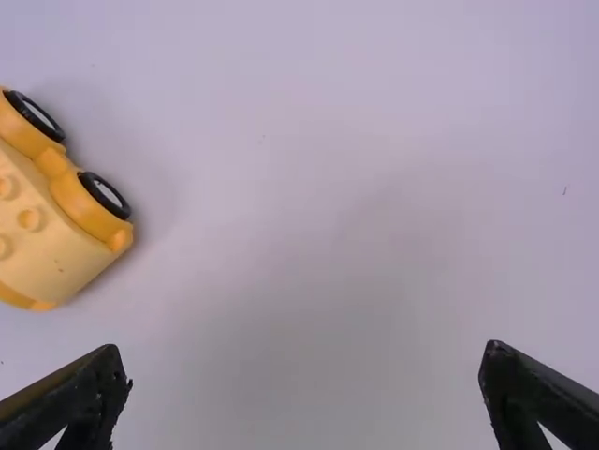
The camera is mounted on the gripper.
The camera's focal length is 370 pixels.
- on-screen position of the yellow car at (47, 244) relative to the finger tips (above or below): above
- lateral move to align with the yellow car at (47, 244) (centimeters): 9.7 left
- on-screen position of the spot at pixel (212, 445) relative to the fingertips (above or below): below
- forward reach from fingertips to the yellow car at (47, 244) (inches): 2.0
